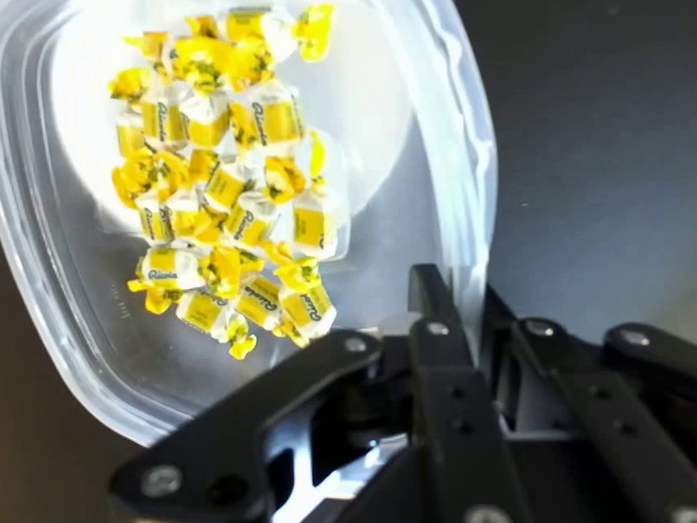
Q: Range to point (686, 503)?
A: Roughly 2.8 in.
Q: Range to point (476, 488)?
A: Roughly 2.9 in.
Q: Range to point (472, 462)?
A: Roughly 3.2 in.
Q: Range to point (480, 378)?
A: Roughly 4.1 in.
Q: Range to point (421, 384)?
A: Roughly 4.0 in.
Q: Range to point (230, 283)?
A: Roughly 8.5 in.
